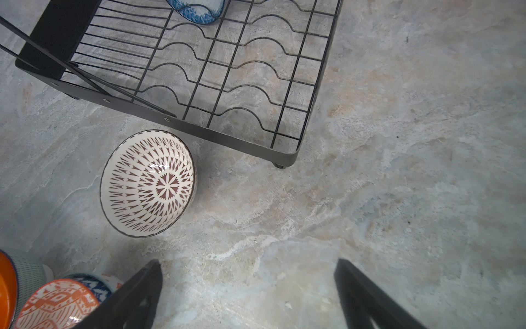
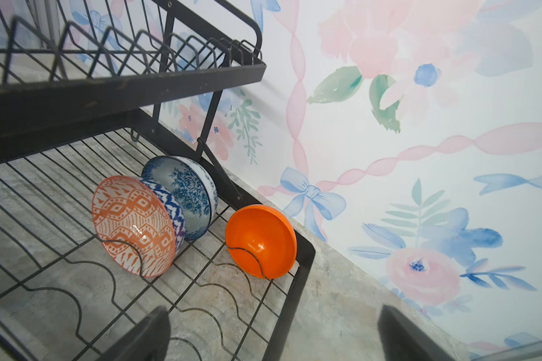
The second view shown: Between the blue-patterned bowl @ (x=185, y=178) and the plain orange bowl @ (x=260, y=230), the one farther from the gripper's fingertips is the blue-patterned bowl.
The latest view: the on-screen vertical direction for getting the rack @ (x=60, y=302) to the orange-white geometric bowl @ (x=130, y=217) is up
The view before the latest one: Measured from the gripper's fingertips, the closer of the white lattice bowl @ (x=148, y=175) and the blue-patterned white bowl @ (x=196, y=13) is the white lattice bowl.
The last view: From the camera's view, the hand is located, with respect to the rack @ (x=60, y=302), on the right.
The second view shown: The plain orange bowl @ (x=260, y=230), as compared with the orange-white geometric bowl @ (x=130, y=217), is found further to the right in the image.
